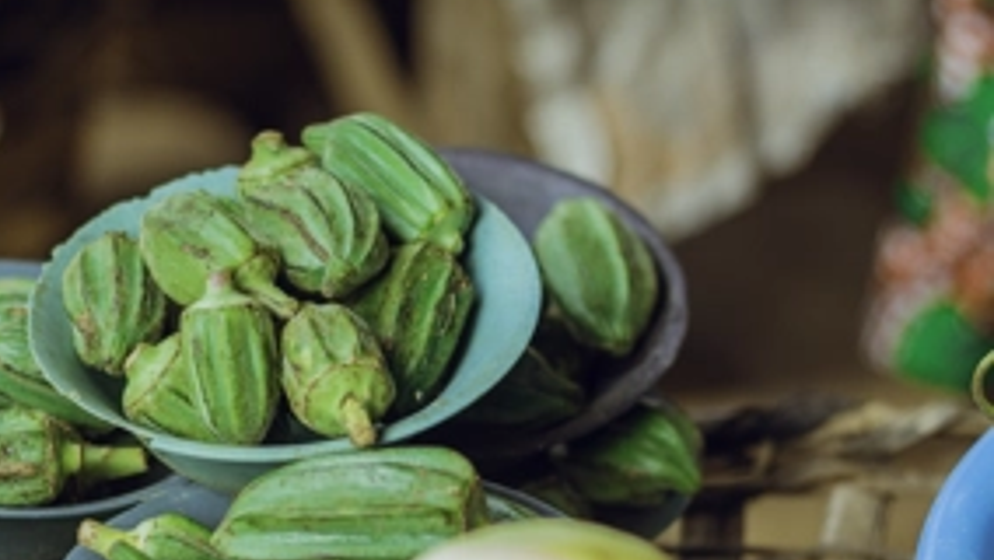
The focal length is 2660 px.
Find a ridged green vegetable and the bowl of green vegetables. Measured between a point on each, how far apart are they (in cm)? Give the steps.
Ridged green vegetable: at (348, 523), depth ≈ 72.8 cm
Bowl of green vegetables: at (288, 302), depth ≈ 77.5 cm
Gap in the image plane ≈ 6.3 cm
Depth gap = 77.5 − 72.8 = 4.7 cm
Straight-line distance = √(gap in the image plane² + depth gap²) = √(6.3² + 4.7²) = 7.9 cm
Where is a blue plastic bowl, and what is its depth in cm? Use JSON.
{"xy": [246, 463], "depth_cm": 76.1}
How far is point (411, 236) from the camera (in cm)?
81.6
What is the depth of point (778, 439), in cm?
100.1
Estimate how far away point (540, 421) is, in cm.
84.3
